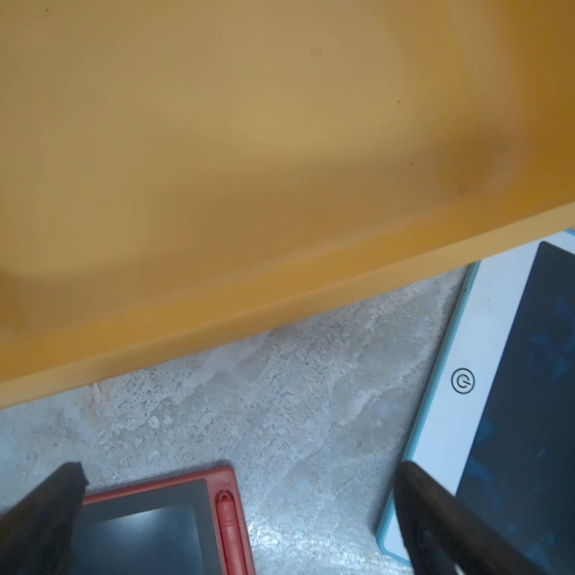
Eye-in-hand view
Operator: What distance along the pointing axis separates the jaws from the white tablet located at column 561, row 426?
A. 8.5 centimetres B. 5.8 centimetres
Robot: B
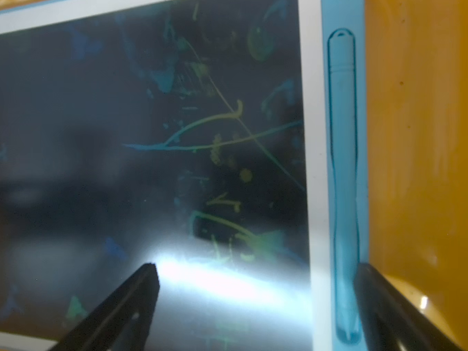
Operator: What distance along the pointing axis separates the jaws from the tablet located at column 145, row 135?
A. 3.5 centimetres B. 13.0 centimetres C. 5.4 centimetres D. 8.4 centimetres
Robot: A
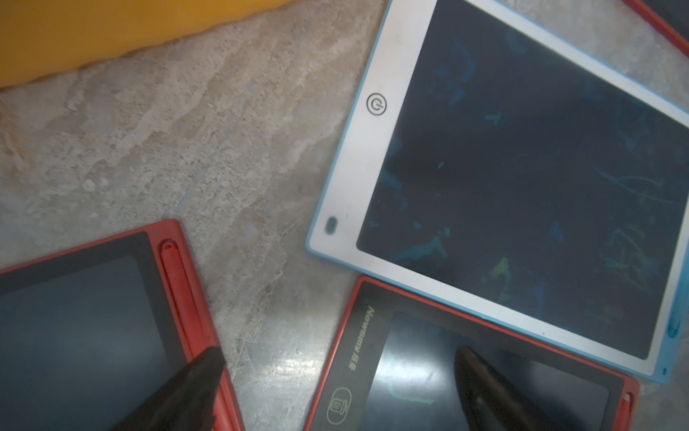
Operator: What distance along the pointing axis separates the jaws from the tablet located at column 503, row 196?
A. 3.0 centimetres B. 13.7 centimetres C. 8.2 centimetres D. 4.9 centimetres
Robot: C
